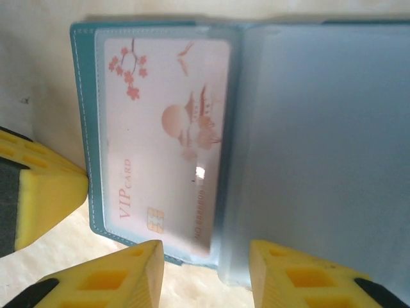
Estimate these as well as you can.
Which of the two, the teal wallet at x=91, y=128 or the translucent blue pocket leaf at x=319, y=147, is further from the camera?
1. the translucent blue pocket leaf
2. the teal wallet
2

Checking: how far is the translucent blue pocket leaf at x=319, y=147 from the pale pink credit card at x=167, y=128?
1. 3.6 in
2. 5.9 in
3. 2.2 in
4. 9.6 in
3

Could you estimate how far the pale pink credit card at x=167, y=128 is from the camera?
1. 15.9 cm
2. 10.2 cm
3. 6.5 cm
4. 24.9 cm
2

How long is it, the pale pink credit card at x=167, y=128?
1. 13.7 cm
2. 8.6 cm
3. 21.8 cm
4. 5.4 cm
2

